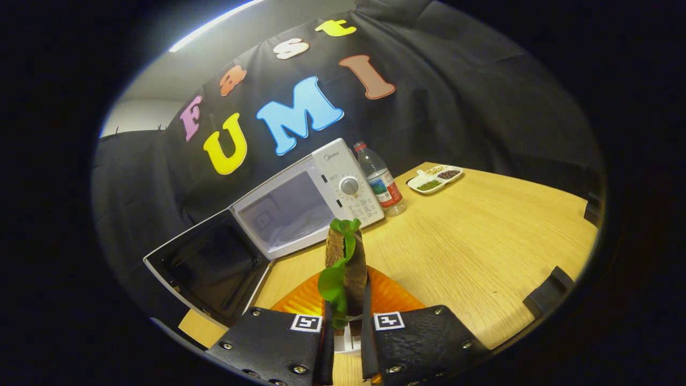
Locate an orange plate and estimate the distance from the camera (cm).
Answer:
(391, 297), 8.9 cm

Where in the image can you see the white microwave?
[311,198]

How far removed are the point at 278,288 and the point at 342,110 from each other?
28.51 inches

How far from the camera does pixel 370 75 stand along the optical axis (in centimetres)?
55.9

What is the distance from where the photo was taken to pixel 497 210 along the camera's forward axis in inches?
9.09

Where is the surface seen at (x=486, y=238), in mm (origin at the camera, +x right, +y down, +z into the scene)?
(213, 67, 202)

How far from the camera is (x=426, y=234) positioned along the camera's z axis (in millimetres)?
298

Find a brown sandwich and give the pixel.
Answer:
(347, 268)

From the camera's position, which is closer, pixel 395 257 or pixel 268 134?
pixel 395 257

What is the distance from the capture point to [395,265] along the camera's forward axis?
26.9 cm

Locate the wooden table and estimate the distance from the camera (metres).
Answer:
[482,241], 0.202 metres

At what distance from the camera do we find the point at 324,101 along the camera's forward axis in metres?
0.607

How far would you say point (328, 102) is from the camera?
1.992 ft

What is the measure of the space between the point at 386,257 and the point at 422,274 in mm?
90

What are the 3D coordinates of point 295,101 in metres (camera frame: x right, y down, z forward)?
(-0.226, -0.487, 0.616)

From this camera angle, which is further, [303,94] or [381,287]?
[303,94]

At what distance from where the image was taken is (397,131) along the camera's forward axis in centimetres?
64.5

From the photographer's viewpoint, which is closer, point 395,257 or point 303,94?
point 395,257

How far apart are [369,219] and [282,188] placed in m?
0.239

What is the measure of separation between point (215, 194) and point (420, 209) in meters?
0.989

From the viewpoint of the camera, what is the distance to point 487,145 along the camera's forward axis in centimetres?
56.5
